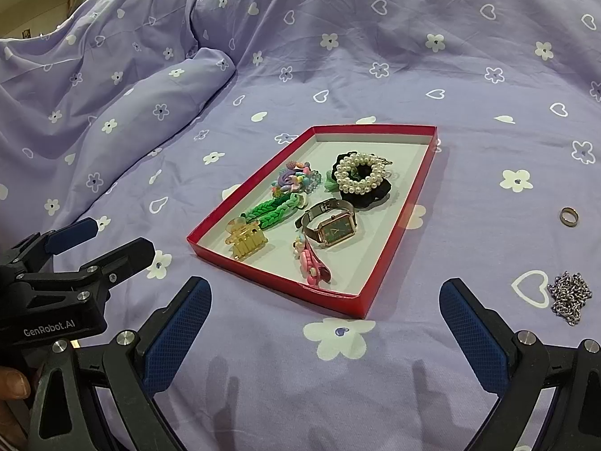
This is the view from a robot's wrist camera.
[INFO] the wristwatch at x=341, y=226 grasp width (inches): 2.1
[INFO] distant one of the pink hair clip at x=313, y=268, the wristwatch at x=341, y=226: wristwatch
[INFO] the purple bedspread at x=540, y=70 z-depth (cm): 38.0
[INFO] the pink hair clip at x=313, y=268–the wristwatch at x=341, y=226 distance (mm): 54
